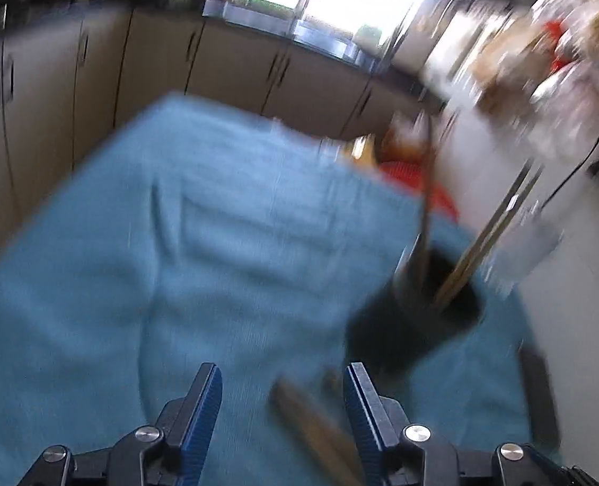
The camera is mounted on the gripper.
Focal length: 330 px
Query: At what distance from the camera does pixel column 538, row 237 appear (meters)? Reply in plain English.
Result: Relative to the camera, pixel column 538, row 237 sits at a depth of 0.43 meters.
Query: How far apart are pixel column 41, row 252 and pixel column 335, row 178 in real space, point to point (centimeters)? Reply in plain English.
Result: Straight-line distance, pixel column 41, row 252 to pixel column 335, row 178: 40 centimeters.
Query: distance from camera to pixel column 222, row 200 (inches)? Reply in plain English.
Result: Pixel column 222, row 200 is at a depth of 14 inches.
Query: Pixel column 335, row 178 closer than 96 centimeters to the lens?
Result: yes
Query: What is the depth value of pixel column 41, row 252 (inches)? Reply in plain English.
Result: The estimated depth of pixel column 41, row 252 from the camera is 8 inches.
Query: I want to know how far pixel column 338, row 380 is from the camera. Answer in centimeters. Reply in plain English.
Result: From the lens, pixel column 338, row 380 is about 25 centimeters away.
